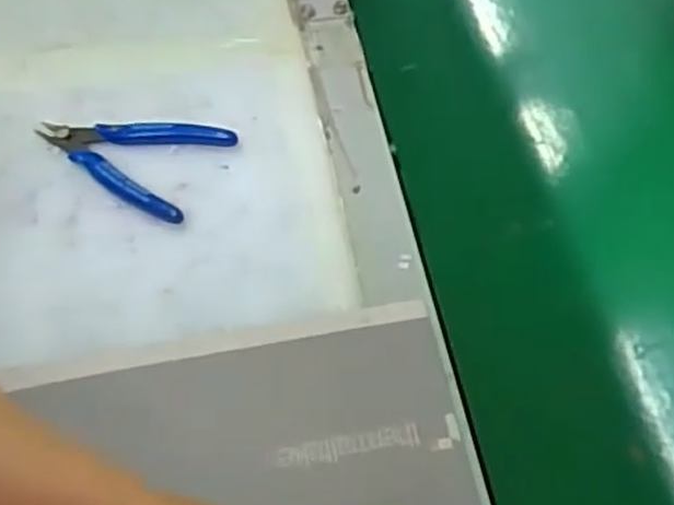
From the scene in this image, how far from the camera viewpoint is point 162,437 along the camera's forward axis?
1.294ft

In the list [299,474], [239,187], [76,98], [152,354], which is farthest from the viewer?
[76,98]

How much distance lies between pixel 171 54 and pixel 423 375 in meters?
0.314

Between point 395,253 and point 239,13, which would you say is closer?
point 395,253

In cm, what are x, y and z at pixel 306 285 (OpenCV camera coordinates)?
(-1.7, 1.8, 45.0)

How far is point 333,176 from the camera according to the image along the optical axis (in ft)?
1.660

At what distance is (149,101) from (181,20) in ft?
0.328

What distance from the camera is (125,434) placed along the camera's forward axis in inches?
15.54

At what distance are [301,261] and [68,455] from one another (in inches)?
6.39

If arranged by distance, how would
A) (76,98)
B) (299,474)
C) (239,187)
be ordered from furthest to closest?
(76,98), (239,187), (299,474)

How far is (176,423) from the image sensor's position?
400 mm

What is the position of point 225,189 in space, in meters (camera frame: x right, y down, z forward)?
(-0.068, -0.039, 0.499)

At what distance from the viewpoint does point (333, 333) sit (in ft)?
1.406

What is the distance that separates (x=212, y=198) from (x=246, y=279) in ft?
0.223

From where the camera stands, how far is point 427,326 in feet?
1.408

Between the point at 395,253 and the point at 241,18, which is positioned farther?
the point at 241,18

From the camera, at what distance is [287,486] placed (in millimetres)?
381

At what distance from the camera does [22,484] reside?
0.344 m

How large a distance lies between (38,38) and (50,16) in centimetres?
2.6

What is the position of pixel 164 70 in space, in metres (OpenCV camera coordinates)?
(-0.120, -0.128, 0.572)

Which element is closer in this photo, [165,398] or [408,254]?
[165,398]

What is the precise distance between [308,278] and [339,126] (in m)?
0.129

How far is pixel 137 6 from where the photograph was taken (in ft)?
2.054
